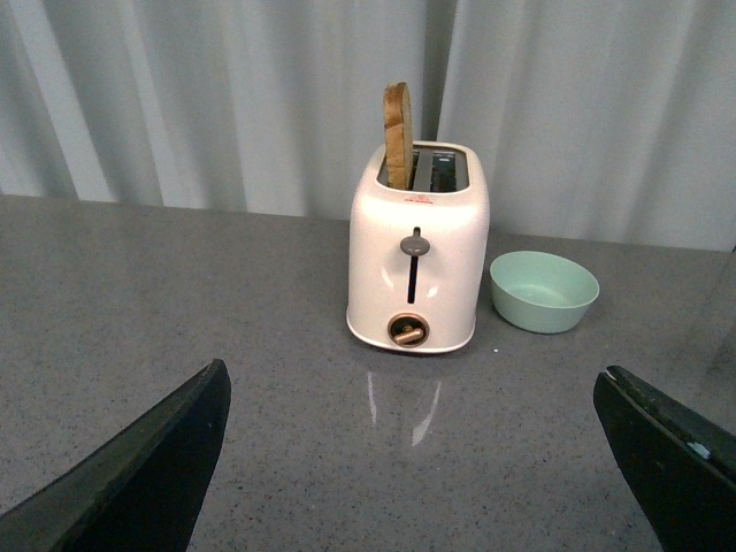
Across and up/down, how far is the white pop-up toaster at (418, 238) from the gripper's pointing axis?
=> 3.2cm to the right, 8.3cm down
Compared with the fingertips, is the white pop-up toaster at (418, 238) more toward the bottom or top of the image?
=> Top
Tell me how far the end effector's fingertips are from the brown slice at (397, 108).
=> Approximately 35.8cm
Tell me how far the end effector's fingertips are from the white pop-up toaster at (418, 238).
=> Approximately 27.2cm
